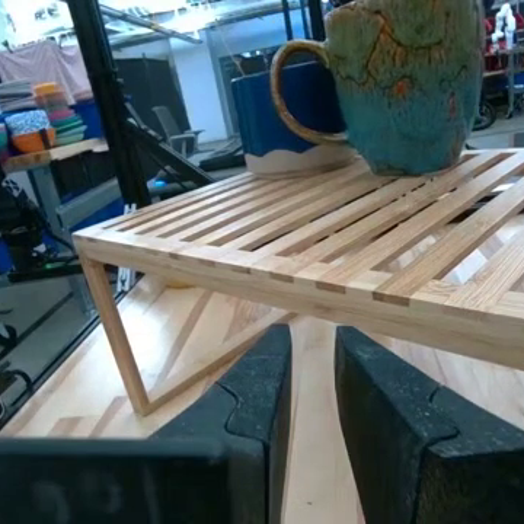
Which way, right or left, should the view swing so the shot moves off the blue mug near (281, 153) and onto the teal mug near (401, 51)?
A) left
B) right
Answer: B) right
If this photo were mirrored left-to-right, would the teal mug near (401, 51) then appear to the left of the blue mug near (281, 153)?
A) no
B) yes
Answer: B) yes
